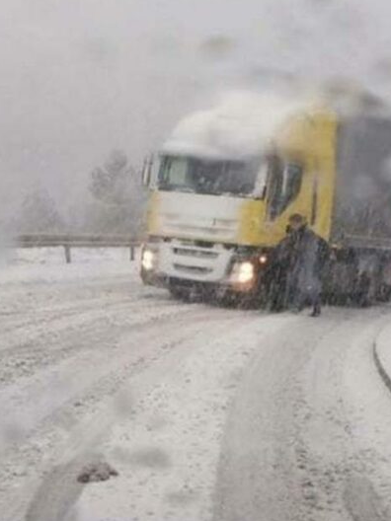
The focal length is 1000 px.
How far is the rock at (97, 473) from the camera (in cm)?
576.2
